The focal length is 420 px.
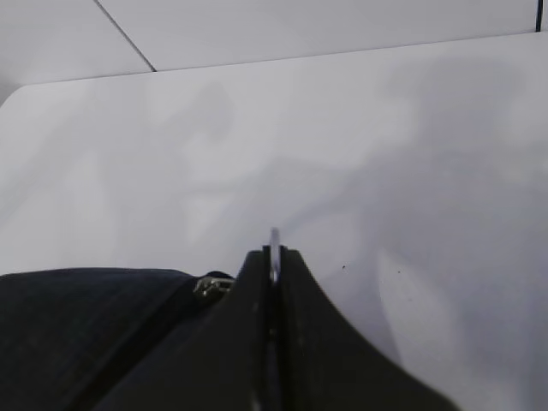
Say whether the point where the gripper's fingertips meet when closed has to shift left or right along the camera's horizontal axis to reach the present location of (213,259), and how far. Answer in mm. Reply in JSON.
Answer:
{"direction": "left", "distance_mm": 49}

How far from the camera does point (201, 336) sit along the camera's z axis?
0.250 feet

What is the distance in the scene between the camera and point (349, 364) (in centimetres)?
6.7

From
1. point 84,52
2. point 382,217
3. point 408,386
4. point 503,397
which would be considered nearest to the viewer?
point 408,386

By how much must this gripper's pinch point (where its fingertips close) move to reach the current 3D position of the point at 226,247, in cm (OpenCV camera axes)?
(-3.9, 2.1, 21.6)

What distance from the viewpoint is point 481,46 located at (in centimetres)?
33.5

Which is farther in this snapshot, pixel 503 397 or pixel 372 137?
pixel 372 137

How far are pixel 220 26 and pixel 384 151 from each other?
206 millimetres

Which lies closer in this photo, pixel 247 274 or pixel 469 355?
pixel 247 274

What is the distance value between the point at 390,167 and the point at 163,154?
230mm

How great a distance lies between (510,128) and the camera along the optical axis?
292 mm

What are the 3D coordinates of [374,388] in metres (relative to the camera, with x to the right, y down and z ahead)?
(0.014, 0.028, 0.060)

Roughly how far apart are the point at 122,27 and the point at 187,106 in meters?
0.109

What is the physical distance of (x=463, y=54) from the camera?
0.339 metres

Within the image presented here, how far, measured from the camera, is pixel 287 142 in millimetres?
367

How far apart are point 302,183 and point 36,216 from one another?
0.311 metres

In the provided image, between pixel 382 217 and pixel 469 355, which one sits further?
pixel 382 217

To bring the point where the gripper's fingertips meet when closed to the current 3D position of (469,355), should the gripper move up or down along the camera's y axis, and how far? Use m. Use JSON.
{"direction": "down", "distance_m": 0.067}

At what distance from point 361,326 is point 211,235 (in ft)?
0.473

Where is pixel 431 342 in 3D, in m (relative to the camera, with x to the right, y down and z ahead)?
(0.091, 0.089, 0.248)

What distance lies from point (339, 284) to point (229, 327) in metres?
0.215

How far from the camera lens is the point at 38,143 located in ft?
1.786

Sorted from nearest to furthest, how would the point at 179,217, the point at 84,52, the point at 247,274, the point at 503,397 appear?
the point at 247,274
the point at 503,397
the point at 179,217
the point at 84,52

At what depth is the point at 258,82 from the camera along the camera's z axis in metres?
0.424

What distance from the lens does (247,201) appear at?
0.352 metres

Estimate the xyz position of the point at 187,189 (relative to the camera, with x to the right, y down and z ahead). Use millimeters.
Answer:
(-81, 0, 388)

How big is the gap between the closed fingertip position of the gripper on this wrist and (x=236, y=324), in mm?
41
